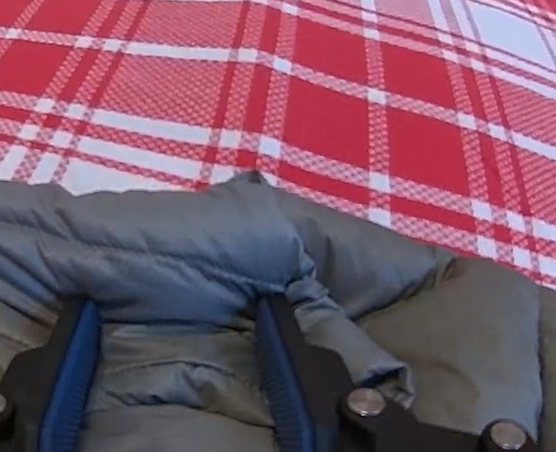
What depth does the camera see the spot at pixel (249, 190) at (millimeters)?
The depth is 128 mm.
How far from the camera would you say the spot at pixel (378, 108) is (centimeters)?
It's roughly 18.7 cm from the lens.
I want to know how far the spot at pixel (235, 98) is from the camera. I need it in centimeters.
Roughly 17.9 cm.
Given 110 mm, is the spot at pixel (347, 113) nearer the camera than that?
No
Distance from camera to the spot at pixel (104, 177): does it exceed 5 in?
Yes
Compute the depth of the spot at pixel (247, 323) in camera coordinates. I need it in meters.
It's roughly 0.118 m from the lens.
